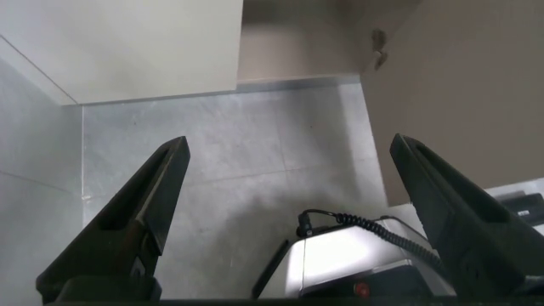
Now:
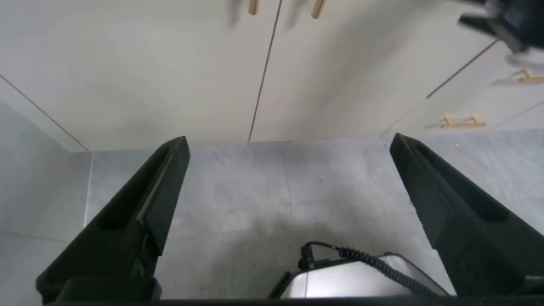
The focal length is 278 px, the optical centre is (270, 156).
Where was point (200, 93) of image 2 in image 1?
[179, 29]
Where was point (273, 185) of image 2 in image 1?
[264, 133]
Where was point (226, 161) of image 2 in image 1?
[216, 112]
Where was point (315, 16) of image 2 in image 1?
out of view
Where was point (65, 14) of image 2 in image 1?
out of view
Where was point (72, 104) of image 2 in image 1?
[51, 44]
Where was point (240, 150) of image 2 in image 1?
[229, 100]
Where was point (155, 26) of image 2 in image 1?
out of view
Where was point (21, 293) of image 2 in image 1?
[28, 232]
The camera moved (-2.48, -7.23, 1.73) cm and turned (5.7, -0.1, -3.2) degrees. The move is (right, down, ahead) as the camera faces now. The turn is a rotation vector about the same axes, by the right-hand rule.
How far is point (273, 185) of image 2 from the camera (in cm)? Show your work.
In image 1: (264, 133)
Lens distortion: small
Corrected for the turn = (264, 133) rotated by (-5.7, 0.1, 3.2) degrees = (265, 160)
Parallax in y = 160 - 185 = -25 px
Pixels from centre = 160 - 156 = 4 px
Depth = (focal length * move down - pixels from centre * move ahead) / parallax = (278 * (-7.23) - 4 * 1.73) / (-25) = (-2009.94 - 6.92) / (-25) = -2016.86 / (-25) = 80.7 cm
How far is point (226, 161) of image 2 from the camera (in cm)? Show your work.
In image 1: (216, 112)
Lens distortion: small
Corrected for the turn = (216, 112) rotated by (-5.7, 0.1, 3.2) degrees = (219, 137)
Parallax in y = 137 - 161 = -24 px
Pixels from centre = 137 - 156 = -19 px
Depth = (focal length * move down - pixels from centre * move ahead) / parallax = (278 * (-7.23) - (-19) * 1.73) / (-24) = (-2009.94 - (-32.87)) / (-24) = -1977.07 / (-24) = 82.4 cm
